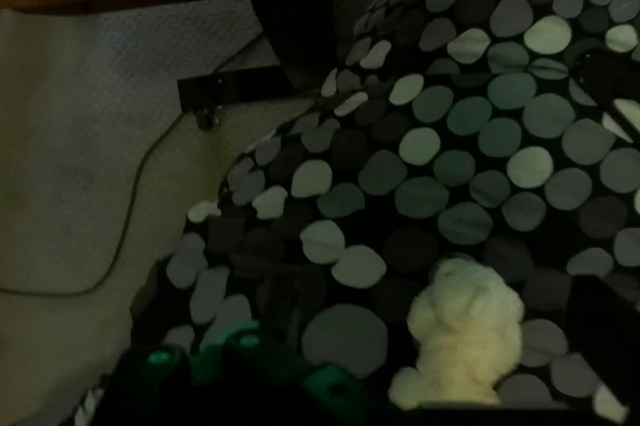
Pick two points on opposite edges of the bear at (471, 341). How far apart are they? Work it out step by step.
Physical size ≈ 10.7 cm
Edges: (408, 326), (522, 354)
Size in the image = √((522 - 408)² + (354 - 326)²) = 117 px
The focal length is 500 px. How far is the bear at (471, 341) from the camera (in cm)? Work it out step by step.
Depth = focal length × physical size / size in the image = 500 × 10.7 / 117 = 45.7 cm
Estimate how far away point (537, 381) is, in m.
0.49
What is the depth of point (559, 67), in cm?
49.9
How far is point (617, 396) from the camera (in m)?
0.13
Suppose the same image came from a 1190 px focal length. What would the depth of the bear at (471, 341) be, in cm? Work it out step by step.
Depth = focal length × physical size / size in the image = 1190 × 10.7 / 117 = 108.8 cm
